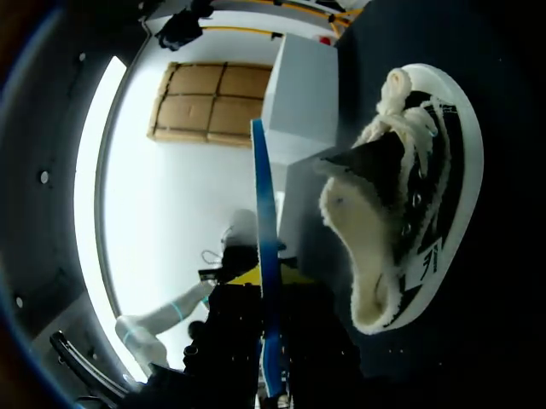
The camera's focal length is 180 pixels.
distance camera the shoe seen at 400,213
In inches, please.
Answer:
That's 2.9 in.
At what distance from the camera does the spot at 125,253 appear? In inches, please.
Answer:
I'd say 52.8 in.
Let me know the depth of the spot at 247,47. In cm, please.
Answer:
Roughly 127.8 cm.
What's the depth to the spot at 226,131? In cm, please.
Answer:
It's about 133.3 cm away.
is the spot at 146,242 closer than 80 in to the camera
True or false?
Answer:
true
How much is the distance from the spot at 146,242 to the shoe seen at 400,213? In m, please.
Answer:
I get 1.872 m.
